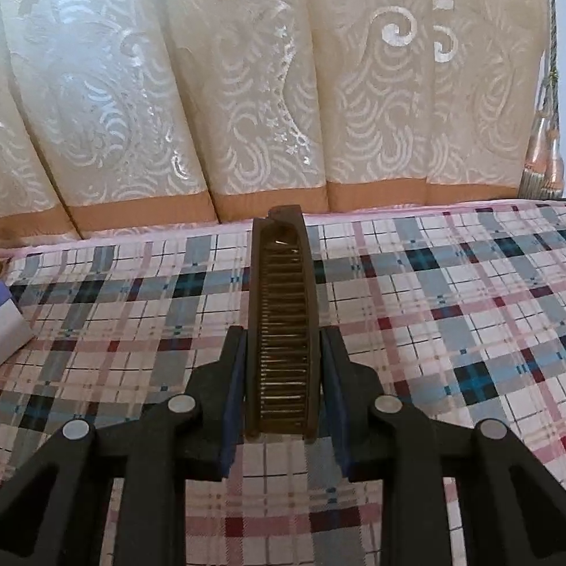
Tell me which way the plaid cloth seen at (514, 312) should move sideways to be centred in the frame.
Left
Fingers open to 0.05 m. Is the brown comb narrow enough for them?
Yes
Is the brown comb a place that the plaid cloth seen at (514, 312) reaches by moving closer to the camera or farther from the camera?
Closer
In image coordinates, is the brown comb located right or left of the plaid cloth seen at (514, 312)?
Left
